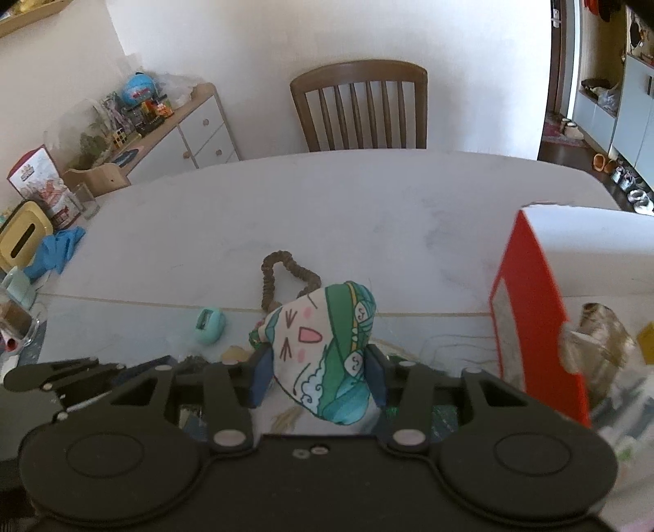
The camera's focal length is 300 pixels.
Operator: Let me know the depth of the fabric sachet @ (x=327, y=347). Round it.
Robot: 0.13 m.
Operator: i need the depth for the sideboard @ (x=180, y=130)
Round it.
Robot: 0.82 m.
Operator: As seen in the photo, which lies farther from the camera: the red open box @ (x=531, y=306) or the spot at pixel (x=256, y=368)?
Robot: The red open box @ (x=531, y=306).
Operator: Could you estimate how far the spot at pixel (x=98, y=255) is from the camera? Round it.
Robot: 0.45 m.
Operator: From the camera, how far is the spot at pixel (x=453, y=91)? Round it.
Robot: 0.88 m.
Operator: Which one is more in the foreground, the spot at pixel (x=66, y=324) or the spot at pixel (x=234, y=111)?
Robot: The spot at pixel (x=66, y=324).
